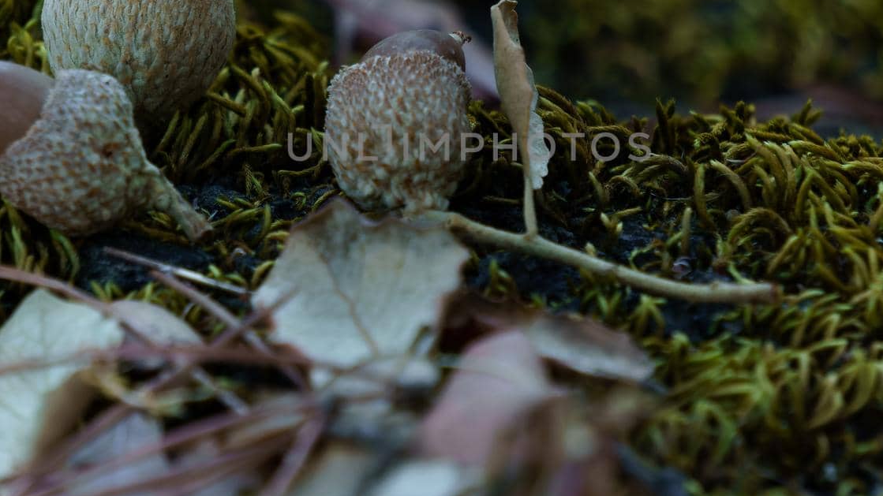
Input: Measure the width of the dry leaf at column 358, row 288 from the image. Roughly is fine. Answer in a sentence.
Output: The true width of the dry leaf at column 358, row 288 is 2 cm.
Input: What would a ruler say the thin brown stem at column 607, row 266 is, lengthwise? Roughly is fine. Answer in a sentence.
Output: Measured along its longest side, the thin brown stem at column 607, row 266 is about 3 cm.
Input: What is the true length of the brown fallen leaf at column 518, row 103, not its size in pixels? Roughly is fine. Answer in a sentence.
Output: From one end to the other, the brown fallen leaf at column 518, row 103 is roughly 2 cm.
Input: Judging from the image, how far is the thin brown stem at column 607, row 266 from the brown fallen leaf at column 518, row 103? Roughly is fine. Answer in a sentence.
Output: The distance separating the thin brown stem at column 607, row 266 and the brown fallen leaf at column 518, row 103 is roughly 2 cm.
